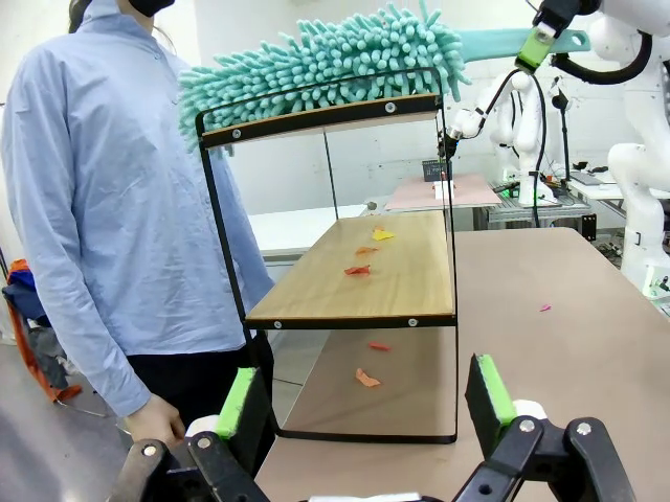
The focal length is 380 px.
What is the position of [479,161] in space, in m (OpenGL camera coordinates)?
(1.228, 0.970, -3.128)

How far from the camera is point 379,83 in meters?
0.268

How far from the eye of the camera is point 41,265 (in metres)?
0.359

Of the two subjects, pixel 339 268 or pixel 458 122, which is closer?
pixel 339 268

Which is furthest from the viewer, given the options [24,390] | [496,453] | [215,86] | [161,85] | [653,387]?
[24,390]

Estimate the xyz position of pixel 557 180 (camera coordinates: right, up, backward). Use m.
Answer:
(1.355, 0.566, -2.073)

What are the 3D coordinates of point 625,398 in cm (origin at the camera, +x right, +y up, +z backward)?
(34.8, -15.8, -35.2)

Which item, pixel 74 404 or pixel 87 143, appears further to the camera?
pixel 74 404

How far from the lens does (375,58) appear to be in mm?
258

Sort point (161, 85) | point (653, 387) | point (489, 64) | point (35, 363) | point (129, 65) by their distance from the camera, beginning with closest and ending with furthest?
point (653, 387)
point (129, 65)
point (161, 85)
point (35, 363)
point (489, 64)

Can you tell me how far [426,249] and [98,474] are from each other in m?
1.711

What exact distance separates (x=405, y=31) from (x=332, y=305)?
254 mm

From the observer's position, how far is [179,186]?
511 millimetres

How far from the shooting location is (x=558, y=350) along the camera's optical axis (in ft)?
1.566

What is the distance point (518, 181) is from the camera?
214.3 centimetres

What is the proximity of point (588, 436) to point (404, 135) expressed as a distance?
3.432 metres

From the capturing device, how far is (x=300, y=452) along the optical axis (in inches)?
15.43

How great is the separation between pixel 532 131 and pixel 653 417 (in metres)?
1.680

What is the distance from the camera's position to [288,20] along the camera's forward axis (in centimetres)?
286.0

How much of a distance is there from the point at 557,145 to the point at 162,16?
108.03 inches

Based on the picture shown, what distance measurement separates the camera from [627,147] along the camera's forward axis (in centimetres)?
73.4

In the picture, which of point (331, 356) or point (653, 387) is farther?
point (331, 356)

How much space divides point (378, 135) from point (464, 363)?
3.102 metres
